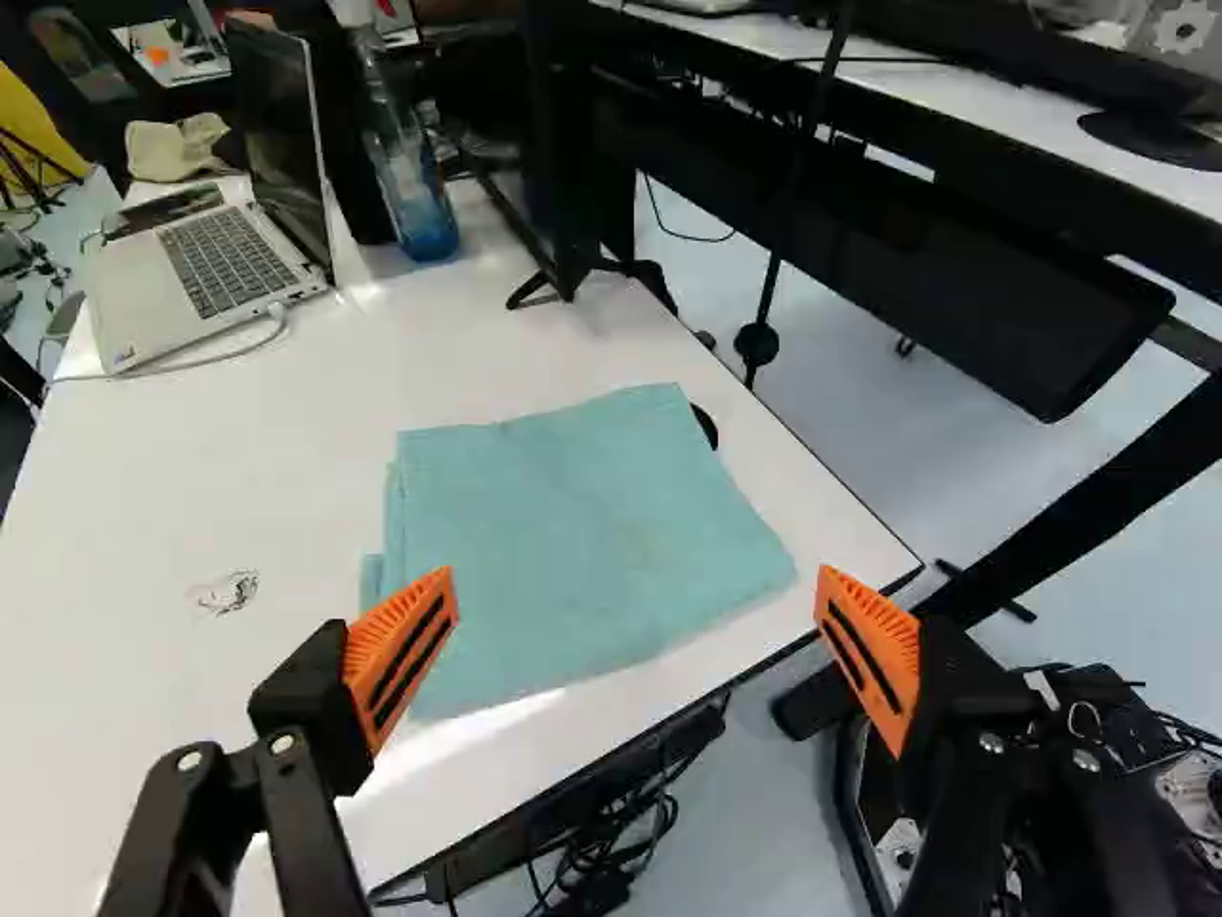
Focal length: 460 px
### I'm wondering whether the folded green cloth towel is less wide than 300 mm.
yep

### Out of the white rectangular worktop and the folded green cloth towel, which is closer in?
the folded green cloth towel

